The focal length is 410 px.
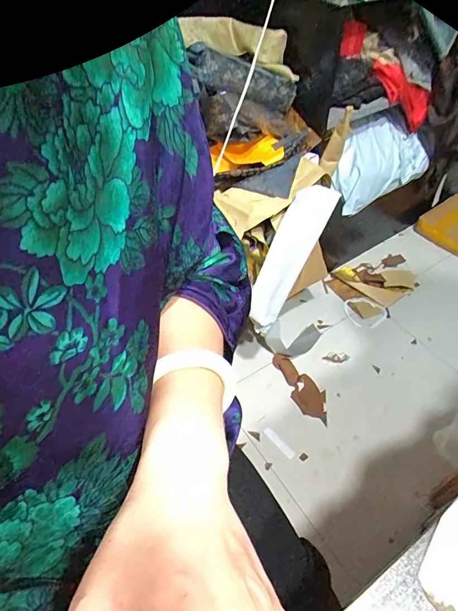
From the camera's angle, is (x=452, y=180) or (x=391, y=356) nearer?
(x=391, y=356)

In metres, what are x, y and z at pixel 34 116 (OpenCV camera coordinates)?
(-0.083, -0.081, 0.173)

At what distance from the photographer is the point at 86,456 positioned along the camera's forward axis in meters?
0.239

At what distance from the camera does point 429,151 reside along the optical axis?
42.09 inches

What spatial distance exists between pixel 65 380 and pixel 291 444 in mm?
929

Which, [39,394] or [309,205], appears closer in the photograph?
[39,394]

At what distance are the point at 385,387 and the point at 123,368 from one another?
103.5cm

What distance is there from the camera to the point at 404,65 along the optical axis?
0.925 metres

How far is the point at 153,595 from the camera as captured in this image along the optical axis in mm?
174

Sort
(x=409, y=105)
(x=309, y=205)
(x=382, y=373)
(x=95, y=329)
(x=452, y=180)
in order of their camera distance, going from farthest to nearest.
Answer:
(x=452, y=180)
(x=382, y=373)
(x=409, y=105)
(x=309, y=205)
(x=95, y=329)

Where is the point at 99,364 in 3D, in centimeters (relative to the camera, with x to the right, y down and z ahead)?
(-7.2, 3.3, 22.5)

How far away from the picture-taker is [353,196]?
1036 mm

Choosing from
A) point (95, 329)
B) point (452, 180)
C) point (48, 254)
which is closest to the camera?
point (48, 254)

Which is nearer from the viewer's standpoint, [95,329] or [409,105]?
[95,329]

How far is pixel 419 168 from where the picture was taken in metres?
1.070

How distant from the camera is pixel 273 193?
89.7cm

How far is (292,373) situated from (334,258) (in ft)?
1.578

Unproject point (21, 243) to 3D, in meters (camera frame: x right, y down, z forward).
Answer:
(-0.092, -0.027, 0.179)

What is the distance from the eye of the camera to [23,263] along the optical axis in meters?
0.183

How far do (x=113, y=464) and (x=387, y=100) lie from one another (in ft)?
3.351

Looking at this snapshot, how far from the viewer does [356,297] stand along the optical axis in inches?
50.27

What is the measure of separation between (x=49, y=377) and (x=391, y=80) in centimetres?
102.4

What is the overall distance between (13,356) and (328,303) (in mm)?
1202
